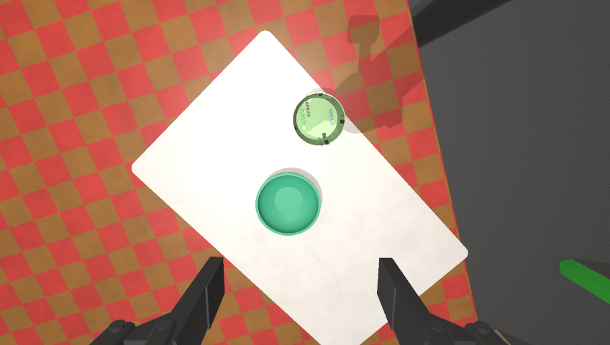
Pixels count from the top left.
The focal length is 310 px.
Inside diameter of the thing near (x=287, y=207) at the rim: 9.7 centimeters
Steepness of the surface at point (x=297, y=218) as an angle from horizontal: 26°
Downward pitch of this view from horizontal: 79°
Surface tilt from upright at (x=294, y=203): 90°
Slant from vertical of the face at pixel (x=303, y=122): 90°
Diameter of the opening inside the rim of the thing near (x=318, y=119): 7.4 centimeters
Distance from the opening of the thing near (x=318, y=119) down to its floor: 4.7 centimeters
